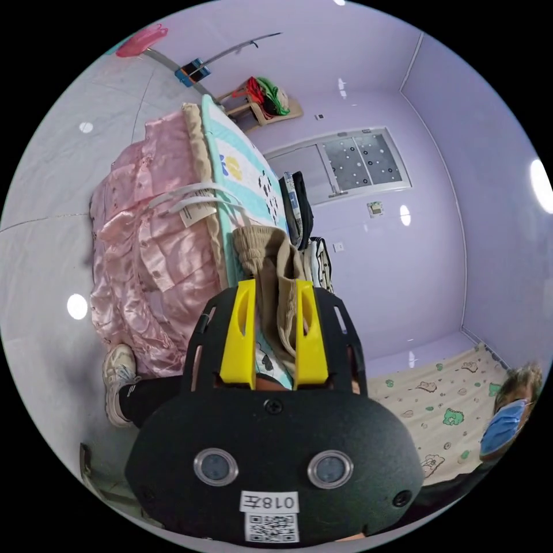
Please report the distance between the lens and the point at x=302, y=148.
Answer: 178 centimetres
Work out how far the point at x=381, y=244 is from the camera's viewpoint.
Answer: 181 centimetres
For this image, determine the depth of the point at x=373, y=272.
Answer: 191 centimetres
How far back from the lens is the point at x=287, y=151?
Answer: 182 centimetres
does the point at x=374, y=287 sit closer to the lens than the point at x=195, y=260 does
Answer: no
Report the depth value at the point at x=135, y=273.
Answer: 31 centimetres
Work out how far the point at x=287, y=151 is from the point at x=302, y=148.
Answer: 22 centimetres
